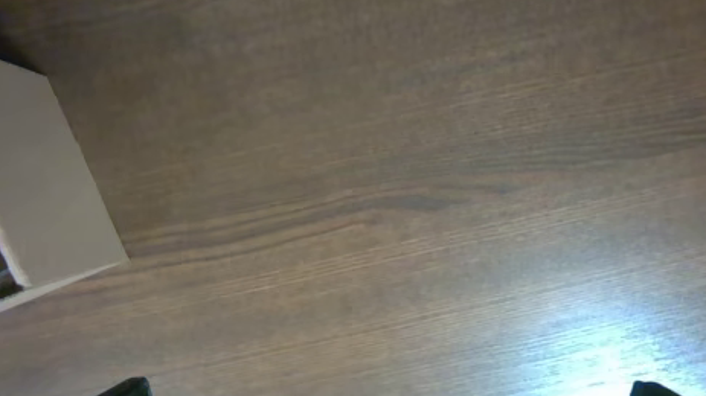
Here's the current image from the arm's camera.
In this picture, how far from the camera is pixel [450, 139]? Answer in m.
0.343 meters.
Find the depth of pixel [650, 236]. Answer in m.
0.336 meters.
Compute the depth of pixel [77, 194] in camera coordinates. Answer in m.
0.331 meters.
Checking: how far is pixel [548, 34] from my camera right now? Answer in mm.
339 millimeters.
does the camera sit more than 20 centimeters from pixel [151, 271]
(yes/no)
Yes.
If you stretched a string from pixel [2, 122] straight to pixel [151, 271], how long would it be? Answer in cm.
12.4 centimeters.
